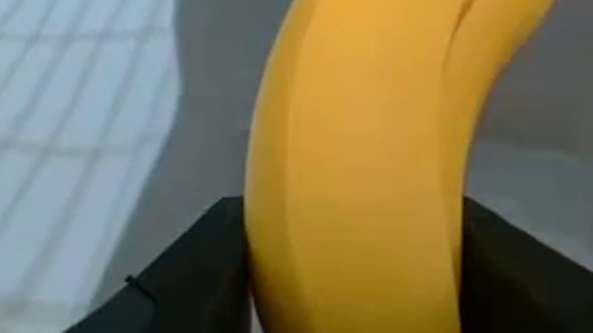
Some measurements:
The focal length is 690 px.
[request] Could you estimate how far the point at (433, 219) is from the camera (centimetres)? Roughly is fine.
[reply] 8 cm
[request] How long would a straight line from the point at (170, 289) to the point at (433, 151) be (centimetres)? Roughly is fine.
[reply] 4 cm
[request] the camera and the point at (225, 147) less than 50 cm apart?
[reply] yes
